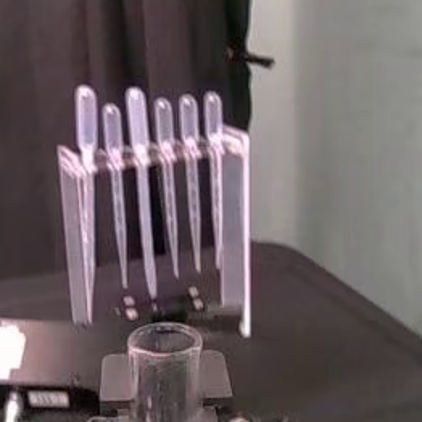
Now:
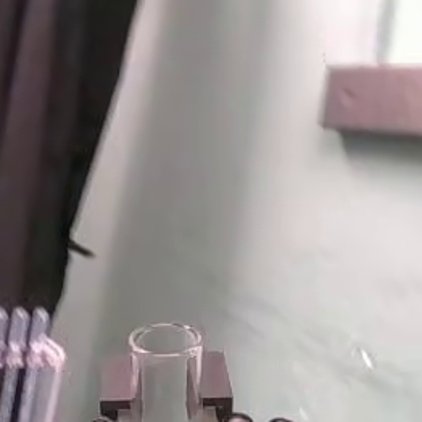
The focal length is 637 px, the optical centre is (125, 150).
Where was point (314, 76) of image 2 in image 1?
out of view
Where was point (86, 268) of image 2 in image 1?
[269, 78]
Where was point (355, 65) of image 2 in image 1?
out of view
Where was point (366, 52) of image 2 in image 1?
out of view
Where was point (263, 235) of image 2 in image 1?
out of view
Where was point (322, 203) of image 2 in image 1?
out of view
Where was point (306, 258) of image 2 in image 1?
out of view
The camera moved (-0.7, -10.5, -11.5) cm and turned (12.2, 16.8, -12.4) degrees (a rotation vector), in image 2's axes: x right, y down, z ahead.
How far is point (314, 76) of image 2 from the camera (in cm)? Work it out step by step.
In image 1: out of view, so can't triangulate
Estimated depth ≈ 102.6 cm
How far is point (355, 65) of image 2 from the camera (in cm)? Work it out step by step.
In image 1: out of view, so can't triangulate
Estimated depth ≈ 95.4 cm
